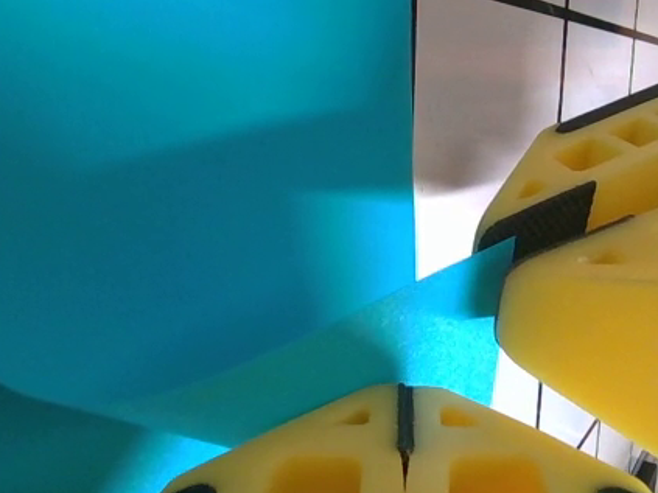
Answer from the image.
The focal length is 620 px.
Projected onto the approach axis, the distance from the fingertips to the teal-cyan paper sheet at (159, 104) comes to 1.2 cm.
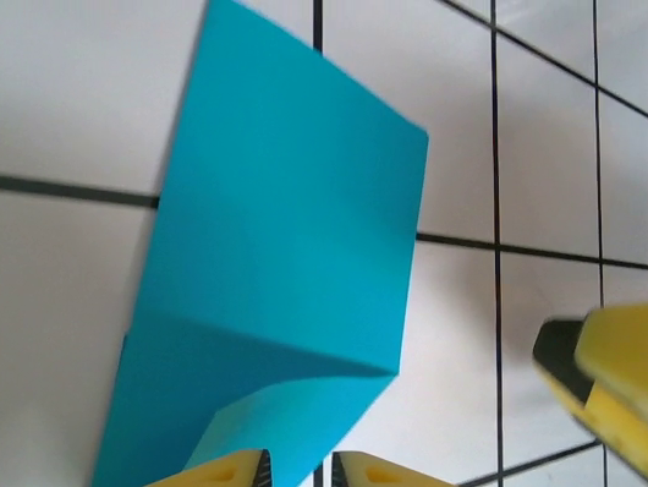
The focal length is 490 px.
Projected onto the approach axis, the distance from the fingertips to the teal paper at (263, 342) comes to 5.4 cm.
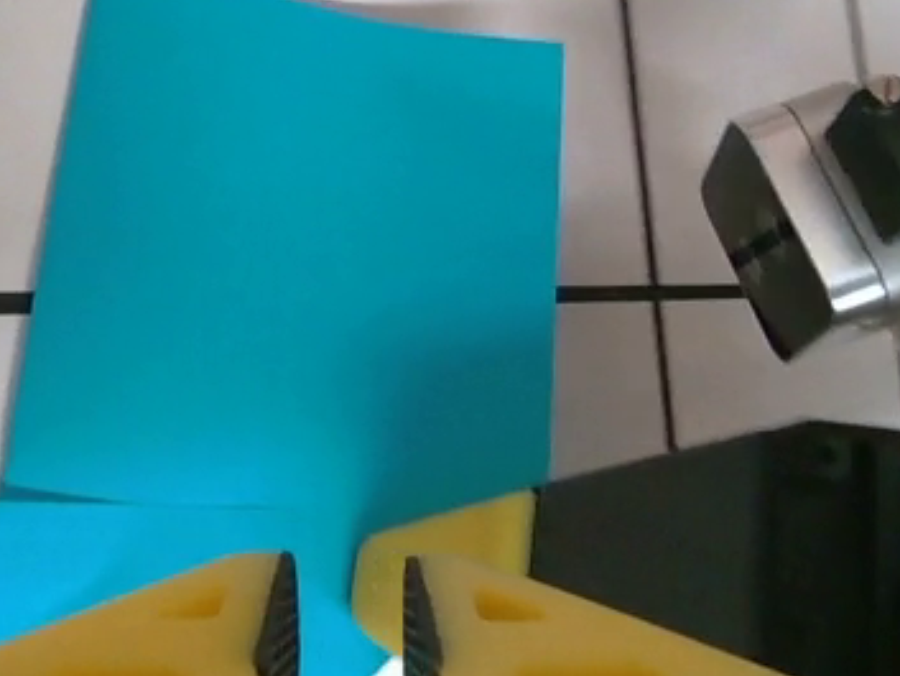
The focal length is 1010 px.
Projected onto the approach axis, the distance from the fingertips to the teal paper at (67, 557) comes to 5.9 cm.
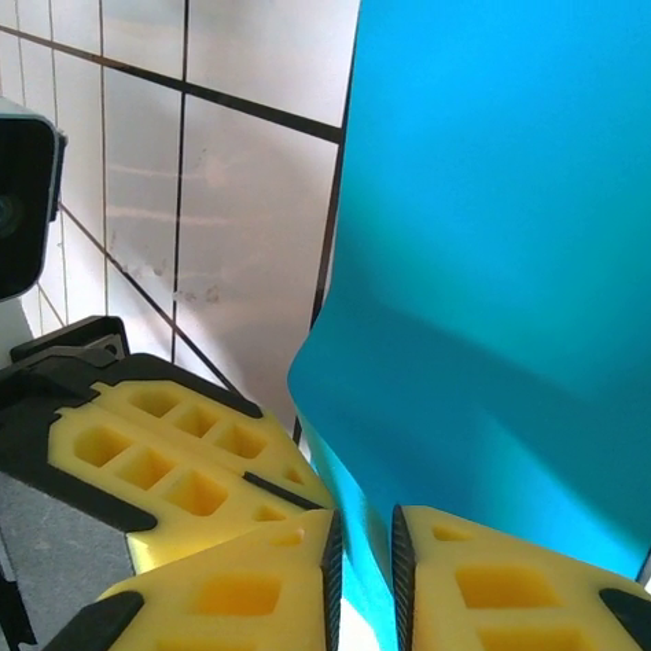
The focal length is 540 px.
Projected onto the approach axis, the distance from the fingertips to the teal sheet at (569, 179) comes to 2.8 cm.
